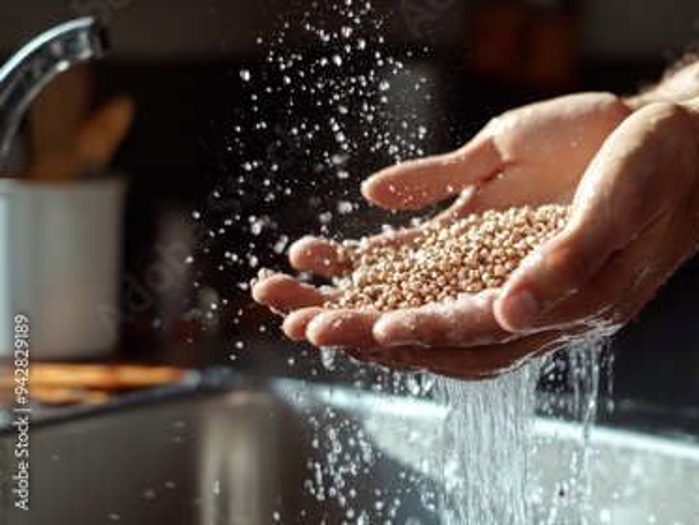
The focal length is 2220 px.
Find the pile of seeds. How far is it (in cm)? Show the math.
Position in the image: (445, 259)
Edges: (327, 304), (565, 220)
Span in pixels = sqrt((565 - 327)**2 + (304 - 220)**2) = 252 px
Physical span ~ 9.5 cm
Distance from the camera = focal length * physical span / span in pixels = 2220 * 9.5 / 252 = 83.7 cm
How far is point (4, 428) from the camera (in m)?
0.945
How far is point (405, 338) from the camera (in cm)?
75.4
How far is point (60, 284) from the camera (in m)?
1.162
